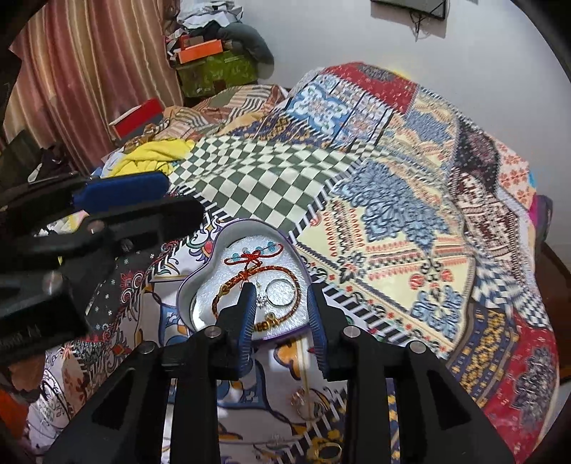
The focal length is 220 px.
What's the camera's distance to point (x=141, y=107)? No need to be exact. Approximately 82 centimeters
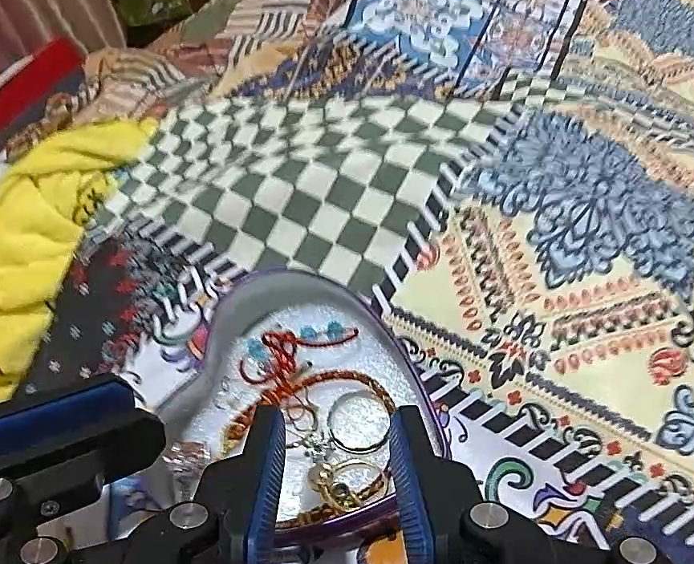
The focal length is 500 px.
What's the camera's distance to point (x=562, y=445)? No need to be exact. Approximately 15 centimeters
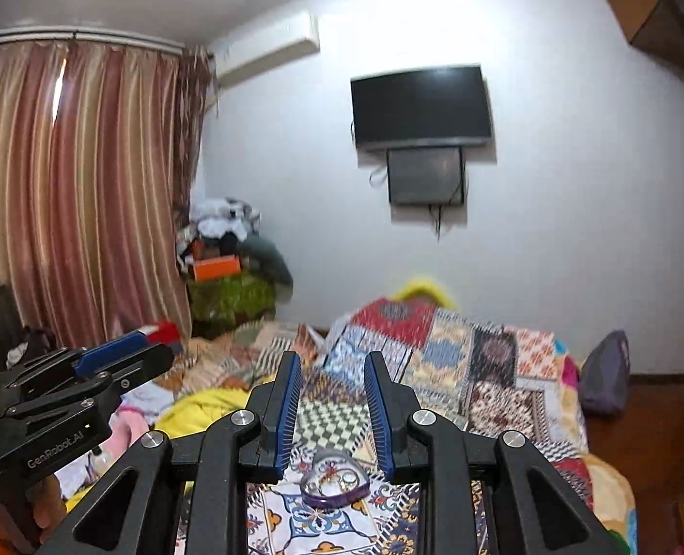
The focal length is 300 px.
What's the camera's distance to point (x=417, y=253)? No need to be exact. Approximately 161 centimeters
